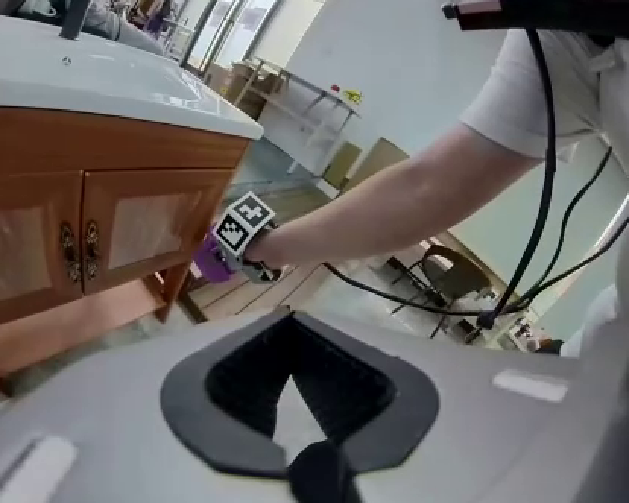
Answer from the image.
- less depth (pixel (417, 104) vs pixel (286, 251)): pixel (286, 251)
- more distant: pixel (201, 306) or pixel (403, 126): pixel (403, 126)
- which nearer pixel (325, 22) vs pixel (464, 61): pixel (464, 61)
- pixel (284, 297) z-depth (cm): 117
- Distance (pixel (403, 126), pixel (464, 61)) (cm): 98
